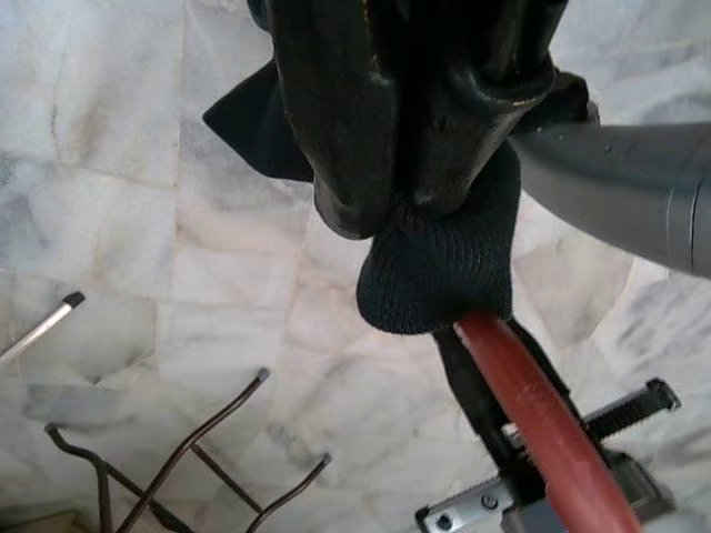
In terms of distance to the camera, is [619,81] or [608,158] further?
[619,81]

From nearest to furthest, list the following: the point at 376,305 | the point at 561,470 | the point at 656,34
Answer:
1. the point at 561,470
2. the point at 376,305
3. the point at 656,34

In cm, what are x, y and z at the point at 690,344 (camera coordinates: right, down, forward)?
(85.6, 17.7, 112.4)

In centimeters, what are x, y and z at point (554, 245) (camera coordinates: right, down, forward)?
(41.7, -6.2, 92.5)

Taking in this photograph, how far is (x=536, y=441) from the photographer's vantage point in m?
0.088

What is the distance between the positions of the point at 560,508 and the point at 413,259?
0.055m

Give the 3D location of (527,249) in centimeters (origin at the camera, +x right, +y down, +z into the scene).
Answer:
(35.8, -5.5, 92.4)

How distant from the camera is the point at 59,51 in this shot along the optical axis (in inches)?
26.33

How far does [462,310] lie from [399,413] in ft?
3.846

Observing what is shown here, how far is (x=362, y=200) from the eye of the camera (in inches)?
2.99

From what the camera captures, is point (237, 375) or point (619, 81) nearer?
point (619, 81)

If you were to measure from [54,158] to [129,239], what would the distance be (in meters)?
0.182

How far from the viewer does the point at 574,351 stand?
3.645 feet

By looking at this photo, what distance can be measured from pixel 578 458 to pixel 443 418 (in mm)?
1231

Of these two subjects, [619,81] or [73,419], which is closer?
[619,81]

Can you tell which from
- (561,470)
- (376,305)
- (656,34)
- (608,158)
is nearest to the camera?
(561,470)

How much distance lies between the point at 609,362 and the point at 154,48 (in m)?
1.218

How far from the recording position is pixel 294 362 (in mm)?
1074

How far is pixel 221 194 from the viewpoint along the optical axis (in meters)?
0.815

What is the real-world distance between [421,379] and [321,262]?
440mm

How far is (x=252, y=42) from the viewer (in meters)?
0.677

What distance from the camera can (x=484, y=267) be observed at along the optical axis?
99 millimetres

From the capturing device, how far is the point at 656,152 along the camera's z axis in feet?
0.882
